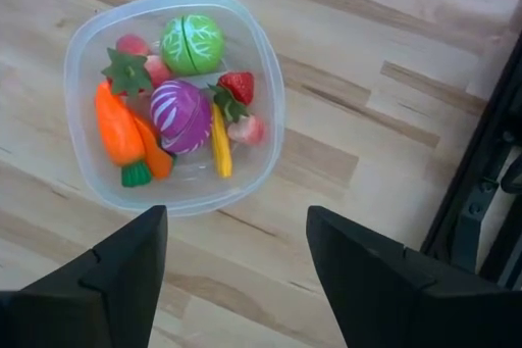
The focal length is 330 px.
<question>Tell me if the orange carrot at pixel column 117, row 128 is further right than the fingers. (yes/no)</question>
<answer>No</answer>
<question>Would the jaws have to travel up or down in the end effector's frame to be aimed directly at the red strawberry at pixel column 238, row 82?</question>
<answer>Up</answer>
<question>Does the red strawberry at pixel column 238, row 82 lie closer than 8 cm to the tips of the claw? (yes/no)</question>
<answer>No</answer>
